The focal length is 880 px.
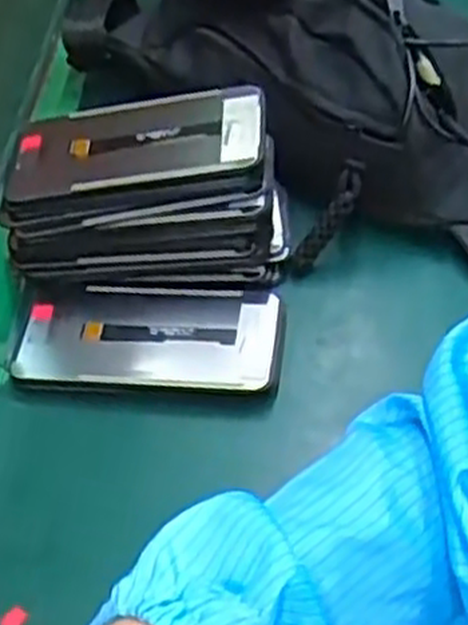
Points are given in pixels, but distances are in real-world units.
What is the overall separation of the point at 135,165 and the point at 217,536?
27.9 centimetres

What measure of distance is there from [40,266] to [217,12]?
0.726ft

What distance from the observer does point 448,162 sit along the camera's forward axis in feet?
1.823

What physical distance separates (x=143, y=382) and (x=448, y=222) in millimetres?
222

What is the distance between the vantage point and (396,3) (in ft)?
1.844

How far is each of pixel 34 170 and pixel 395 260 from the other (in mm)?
231

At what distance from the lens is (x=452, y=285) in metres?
0.556

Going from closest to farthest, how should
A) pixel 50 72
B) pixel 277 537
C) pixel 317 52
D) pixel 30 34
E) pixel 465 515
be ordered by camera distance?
pixel 277 537 → pixel 465 515 → pixel 317 52 → pixel 50 72 → pixel 30 34

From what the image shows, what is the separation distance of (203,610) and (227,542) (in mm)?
30

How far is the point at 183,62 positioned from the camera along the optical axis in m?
0.631

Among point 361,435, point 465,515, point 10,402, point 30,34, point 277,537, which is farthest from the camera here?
point 30,34

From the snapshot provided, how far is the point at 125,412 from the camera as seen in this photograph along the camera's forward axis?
51.3 centimetres

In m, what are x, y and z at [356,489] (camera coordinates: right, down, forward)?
(0.048, 0.069, 0.340)

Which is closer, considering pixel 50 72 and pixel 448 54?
pixel 448 54

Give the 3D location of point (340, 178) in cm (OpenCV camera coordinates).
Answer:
(6.7, -8.4, 56.4)

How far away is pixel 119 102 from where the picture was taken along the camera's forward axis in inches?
21.97

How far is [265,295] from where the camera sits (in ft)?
1.801

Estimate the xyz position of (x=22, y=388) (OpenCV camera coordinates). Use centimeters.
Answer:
(-12.6, 4.6, 52.3)

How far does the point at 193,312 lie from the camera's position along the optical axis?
54.9 cm

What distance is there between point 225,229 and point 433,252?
141 mm

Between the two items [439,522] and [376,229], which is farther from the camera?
[376,229]

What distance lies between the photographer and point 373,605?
323 mm

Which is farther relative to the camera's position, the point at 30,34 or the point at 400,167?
the point at 30,34
